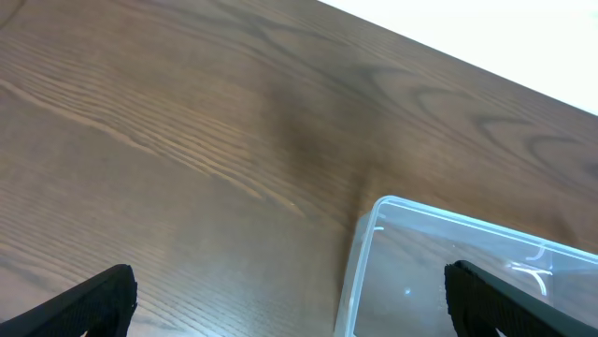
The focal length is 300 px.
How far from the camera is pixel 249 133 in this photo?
1.430 ft

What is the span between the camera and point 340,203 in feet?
1.390

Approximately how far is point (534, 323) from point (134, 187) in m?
0.427

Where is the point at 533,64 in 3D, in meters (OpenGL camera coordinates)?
(0.363, 0.164, -0.470)

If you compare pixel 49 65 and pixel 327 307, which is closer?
pixel 327 307

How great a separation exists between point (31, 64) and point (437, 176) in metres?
0.608

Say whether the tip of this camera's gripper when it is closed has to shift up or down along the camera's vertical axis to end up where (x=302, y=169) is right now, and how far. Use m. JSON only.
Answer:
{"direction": "up", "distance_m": 0.032}

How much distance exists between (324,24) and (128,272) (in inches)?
19.91

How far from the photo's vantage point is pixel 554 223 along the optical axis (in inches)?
17.92

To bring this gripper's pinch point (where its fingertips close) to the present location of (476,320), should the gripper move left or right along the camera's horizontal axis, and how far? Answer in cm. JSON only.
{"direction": "right", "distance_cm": 4.9}

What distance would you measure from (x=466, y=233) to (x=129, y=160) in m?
0.449

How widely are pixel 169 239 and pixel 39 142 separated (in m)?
0.218

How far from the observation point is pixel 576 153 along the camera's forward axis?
0.495 meters

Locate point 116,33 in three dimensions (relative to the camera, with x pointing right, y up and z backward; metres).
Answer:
(-0.281, 0.206, -0.456)

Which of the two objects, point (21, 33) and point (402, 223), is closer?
point (402, 223)

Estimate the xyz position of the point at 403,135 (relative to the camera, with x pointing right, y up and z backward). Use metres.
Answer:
(0.156, 0.051, -0.465)

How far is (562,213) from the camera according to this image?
461 millimetres

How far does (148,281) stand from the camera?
36.6 cm

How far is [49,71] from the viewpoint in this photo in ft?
1.396

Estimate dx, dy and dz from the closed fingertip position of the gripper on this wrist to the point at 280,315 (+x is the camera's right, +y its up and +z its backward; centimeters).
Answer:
(-2.5, -14.7, -27.9)

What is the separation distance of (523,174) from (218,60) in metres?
0.508

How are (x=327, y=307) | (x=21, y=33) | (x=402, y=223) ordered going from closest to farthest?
(x=327, y=307), (x=402, y=223), (x=21, y=33)

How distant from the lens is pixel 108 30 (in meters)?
0.456

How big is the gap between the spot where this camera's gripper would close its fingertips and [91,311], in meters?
0.055

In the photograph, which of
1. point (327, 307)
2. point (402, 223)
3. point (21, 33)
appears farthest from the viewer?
point (21, 33)

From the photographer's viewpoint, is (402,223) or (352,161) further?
(352,161)

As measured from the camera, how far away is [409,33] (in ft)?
1.672
